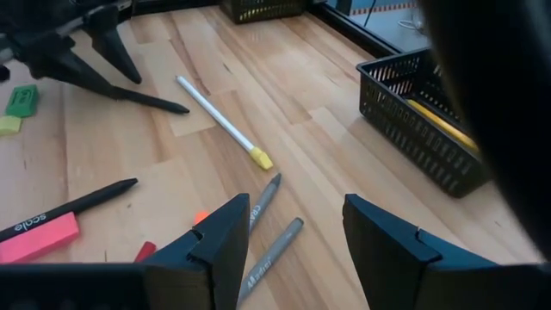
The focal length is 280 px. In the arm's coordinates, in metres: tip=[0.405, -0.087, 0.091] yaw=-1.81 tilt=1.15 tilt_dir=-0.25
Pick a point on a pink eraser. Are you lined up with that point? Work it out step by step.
Pink eraser: at (31, 244)
Going straight down, the gripper lands at: (285, 294)
Error right in the image ~ -0.171 m
Error up in the image ~ 0.024 m
Image right, in the arm's axes = (cos(yaw), sin(yaw)) = (cos(-1.81), sin(-1.81)) = (-0.237, -0.972)
Image up, in the arm's axes = (-sin(yaw), cos(yaw)) = (0.972, -0.237)
Move = error right * image right + error up * image up = -0.171 * (-0.237, -0.972) + 0.024 * (0.972, -0.237) = (0.064, 0.161) m
Target = tip + move = (0.405, -0.087) + (0.064, 0.161) = (0.469, 0.074) m
Length of the move = sqrt(0.064**2 + 0.161**2) = 0.173 m
Lined up (within 0.02 m)? 0.173 >= 0.02, so no
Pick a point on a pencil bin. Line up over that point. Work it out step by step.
Pencil bin: at (400, 77)
Going straight down, the gripper lands at: (285, 294)
Error right in the image ~ 0.129 m
Error up in the image ~ 0.217 m
Image right, in the arm's axes = (cos(yaw), sin(yaw)) = (cos(-1.81), sin(-1.81)) = (-0.237, -0.972)
Image up, in the arm's axes = (-sin(yaw), cos(yaw)) = (0.972, -0.237)
Move = error right * image right + error up * image up = 0.129 * (-0.237, -0.972) + 0.217 * (0.972, -0.237) = (0.180, -0.177) m
Target = tip + move = (0.405, -0.087) + (0.180, -0.177) = (0.585, -0.264) m
Length of the move = sqrt(0.180**2 + (-0.177)**2) = 0.252 m
Lined up before the move (within 0.02 m)? 0.252 >= 0.02, so no
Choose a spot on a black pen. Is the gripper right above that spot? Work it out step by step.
Black pen: at (77, 206)
Going straight down, the gripper lands at: (285, 294)
Error right in the image ~ -0.154 m
Error up in the image ~ 0.055 m
Image right, in the arm's axes = (cos(yaw), sin(yaw)) = (cos(-1.81), sin(-1.81)) = (-0.237, -0.972)
Image up, in the arm's axes = (-sin(yaw), cos(yaw)) = (0.972, -0.237)
Move = error right * image right + error up * image up = -0.154 * (-0.237, -0.972) + 0.055 * (0.972, -0.237) = (0.090, 0.137) m
Target = tip + move = (0.405, -0.087) + (0.090, 0.137) = (0.495, 0.050) m
Length of the move = sqrt(0.090**2 + 0.137**2) = 0.164 m
Lined up (within 0.02 m)? 0.164 >= 0.02, so no
